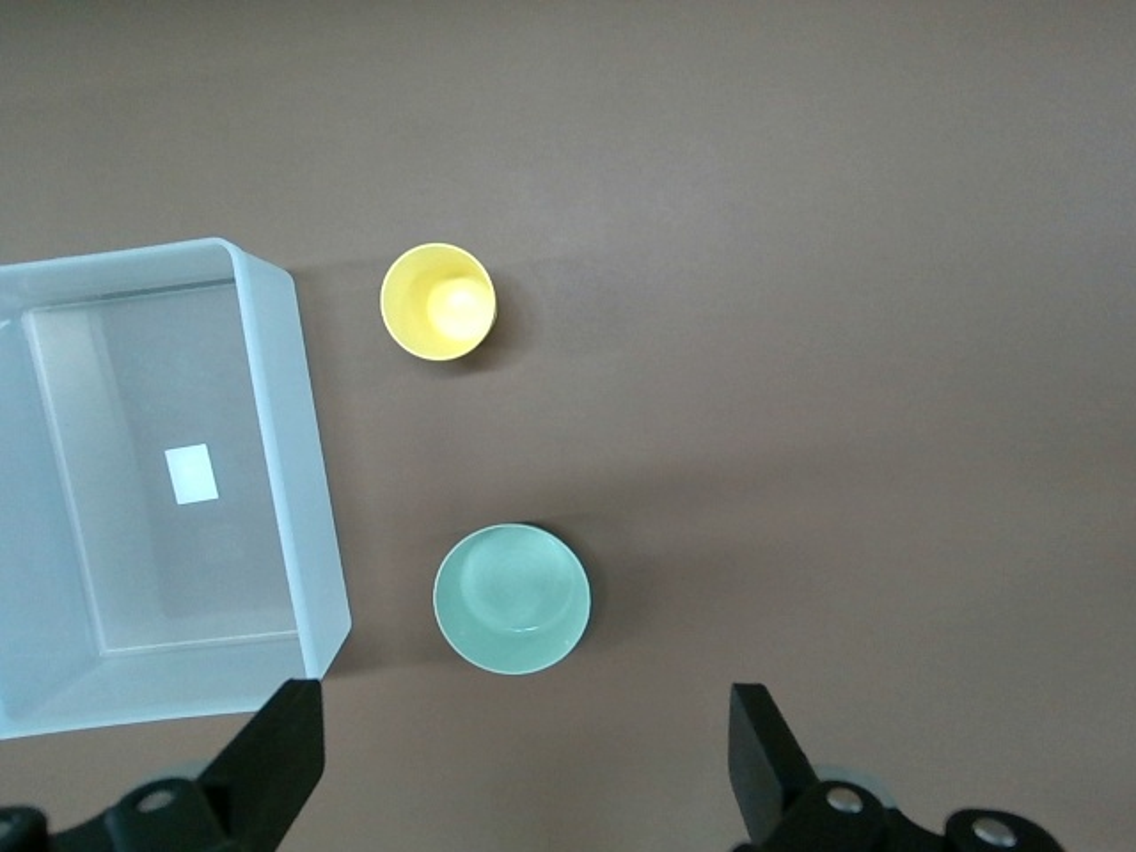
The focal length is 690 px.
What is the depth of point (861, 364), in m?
0.535
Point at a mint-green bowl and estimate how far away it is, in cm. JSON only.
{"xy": [510, 586], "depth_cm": 57.4}
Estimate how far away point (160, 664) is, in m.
0.569
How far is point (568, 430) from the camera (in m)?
0.551
